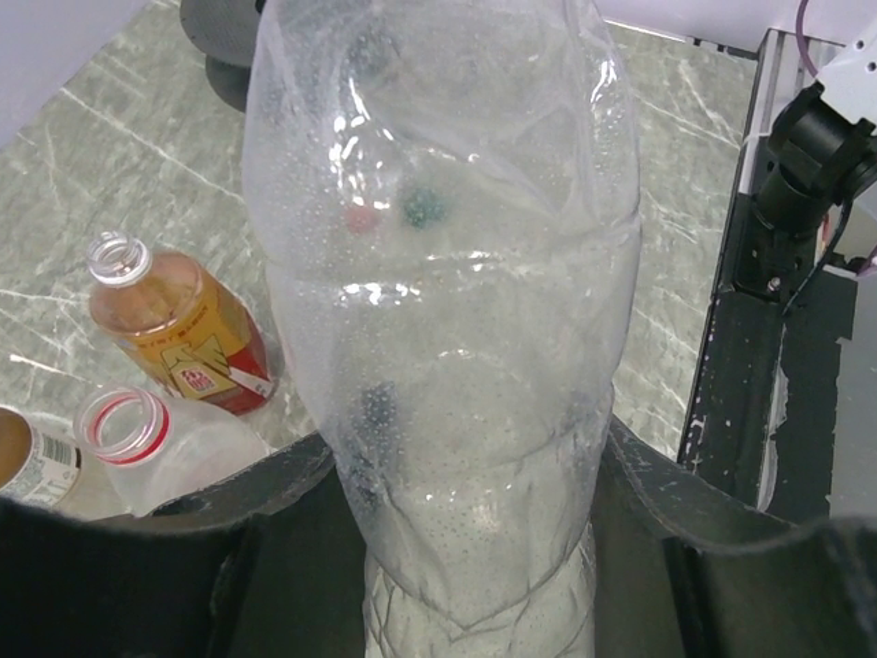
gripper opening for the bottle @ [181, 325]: 7 centimeters.
